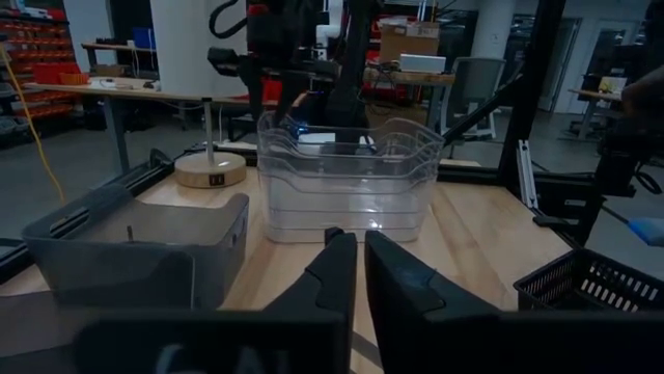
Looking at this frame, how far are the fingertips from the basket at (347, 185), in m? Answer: 0.338 meters
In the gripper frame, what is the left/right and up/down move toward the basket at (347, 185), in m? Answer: 0.005 meters to the right, 0.092 meters down
